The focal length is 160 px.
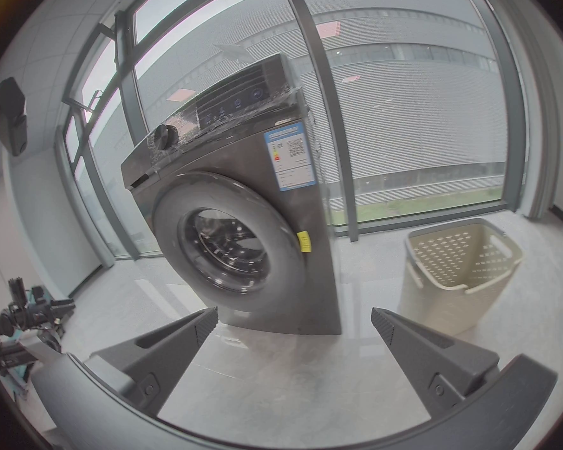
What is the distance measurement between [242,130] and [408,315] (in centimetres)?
71.7

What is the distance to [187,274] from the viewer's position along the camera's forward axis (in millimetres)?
520

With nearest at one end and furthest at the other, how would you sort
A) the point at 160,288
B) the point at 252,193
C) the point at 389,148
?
the point at 252,193
the point at 389,148
the point at 160,288

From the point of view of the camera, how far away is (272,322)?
23.39 inches

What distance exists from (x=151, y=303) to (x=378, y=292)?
1.604m

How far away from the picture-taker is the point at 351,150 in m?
0.872

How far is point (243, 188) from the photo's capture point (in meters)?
0.327

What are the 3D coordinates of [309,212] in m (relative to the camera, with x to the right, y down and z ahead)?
(0.054, -0.025, 0.323)

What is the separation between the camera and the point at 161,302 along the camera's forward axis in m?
1.039

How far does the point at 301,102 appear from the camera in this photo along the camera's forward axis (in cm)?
23.7

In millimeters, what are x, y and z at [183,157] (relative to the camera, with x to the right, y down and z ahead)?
(-219, -150, 321)

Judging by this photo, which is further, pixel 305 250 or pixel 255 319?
pixel 255 319

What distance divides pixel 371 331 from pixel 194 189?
76.6 centimetres

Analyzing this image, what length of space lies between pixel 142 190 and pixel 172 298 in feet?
3.274

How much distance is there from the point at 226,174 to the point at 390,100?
990mm

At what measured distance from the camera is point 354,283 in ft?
2.494

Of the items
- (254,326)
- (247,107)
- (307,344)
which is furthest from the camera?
(254,326)

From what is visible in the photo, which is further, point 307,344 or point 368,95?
point 368,95

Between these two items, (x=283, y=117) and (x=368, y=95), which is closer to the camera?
(x=283, y=117)

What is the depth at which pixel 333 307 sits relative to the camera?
0.458 m

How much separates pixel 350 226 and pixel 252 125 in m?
0.916

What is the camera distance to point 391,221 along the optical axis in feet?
3.341

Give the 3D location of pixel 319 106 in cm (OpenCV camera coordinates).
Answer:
(20.2, -65.1, 76.9)
